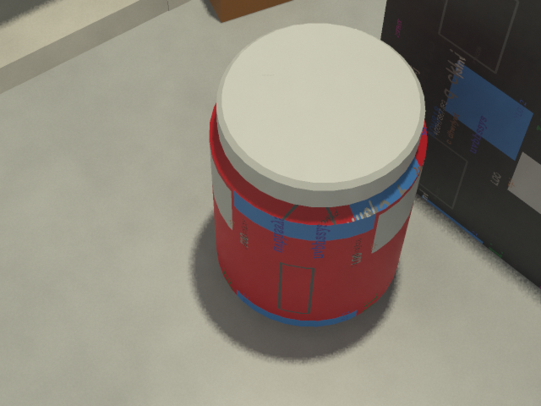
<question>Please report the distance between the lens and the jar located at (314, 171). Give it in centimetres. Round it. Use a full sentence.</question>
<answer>The z-distance from the camera to the jar located at (314, 171) is 36 centimetres.</answer>
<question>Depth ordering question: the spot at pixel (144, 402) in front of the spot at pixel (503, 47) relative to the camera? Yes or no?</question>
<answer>no</answer>
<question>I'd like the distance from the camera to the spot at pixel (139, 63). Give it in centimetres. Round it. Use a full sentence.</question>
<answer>Judging by eye, the spot at pixel (139, 63) is 52 centimetres from the camera.</answer>
